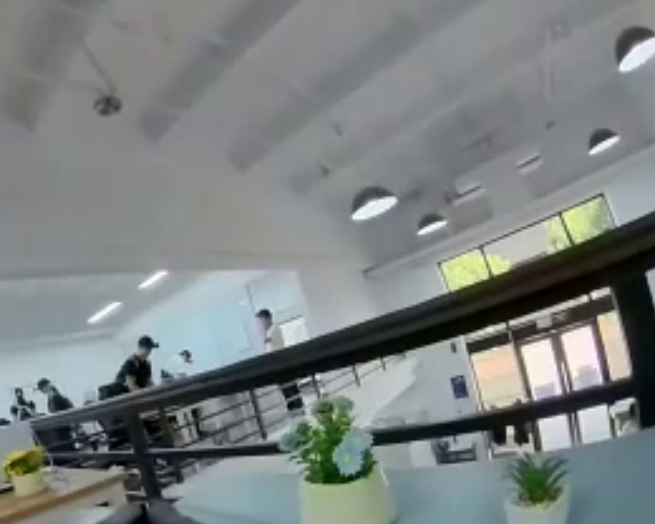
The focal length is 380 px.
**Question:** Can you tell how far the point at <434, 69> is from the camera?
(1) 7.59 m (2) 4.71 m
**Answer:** 2

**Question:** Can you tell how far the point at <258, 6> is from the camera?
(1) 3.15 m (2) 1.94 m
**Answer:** 1

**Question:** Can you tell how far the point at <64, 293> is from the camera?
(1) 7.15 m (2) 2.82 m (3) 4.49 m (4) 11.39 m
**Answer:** 3

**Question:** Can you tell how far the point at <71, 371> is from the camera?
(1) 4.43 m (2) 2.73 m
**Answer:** 1

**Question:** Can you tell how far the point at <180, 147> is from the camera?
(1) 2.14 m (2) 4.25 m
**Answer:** 2

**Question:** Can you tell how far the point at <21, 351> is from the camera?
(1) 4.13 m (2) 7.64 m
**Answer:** 1

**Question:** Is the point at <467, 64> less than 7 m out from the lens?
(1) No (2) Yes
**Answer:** 2

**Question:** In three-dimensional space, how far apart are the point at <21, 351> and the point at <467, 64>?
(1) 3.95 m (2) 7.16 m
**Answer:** 2

